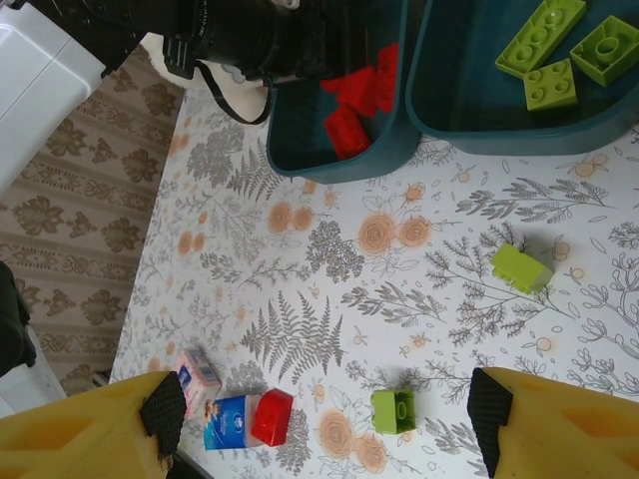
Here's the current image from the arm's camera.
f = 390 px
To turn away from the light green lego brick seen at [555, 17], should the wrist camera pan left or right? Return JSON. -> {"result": "left"}
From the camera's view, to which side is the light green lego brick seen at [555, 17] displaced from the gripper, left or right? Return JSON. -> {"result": "right"}
